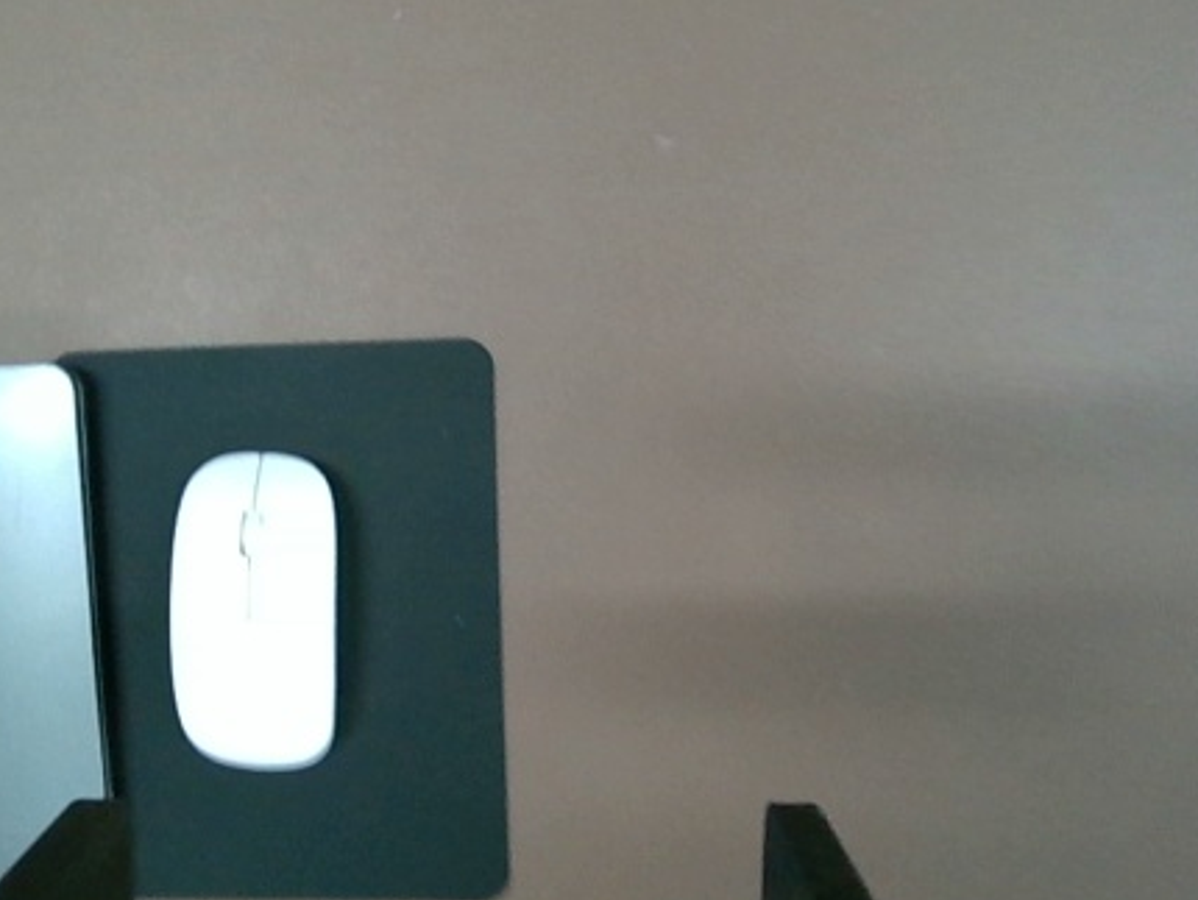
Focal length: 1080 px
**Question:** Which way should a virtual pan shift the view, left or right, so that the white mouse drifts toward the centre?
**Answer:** left

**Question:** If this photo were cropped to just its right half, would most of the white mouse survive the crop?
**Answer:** no

